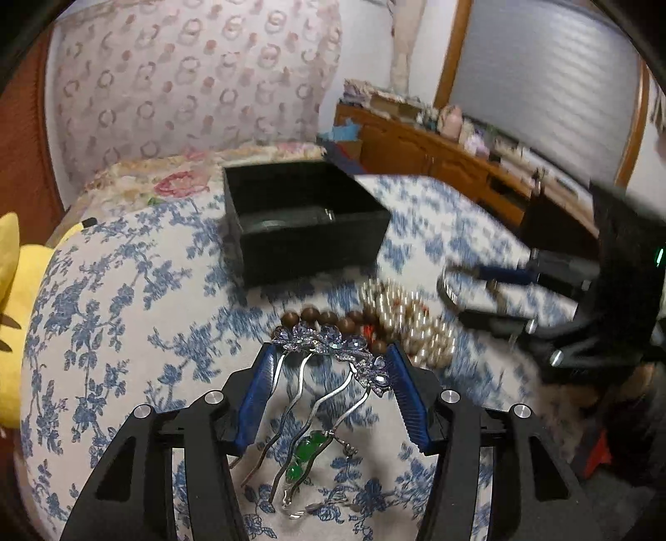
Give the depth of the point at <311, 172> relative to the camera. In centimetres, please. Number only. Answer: 27.7
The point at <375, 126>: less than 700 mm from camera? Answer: no
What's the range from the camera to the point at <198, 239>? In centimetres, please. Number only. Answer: 23.2
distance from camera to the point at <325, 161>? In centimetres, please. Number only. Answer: 27.6
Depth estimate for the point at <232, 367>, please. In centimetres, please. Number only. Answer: 15.2
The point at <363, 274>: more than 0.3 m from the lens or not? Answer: no
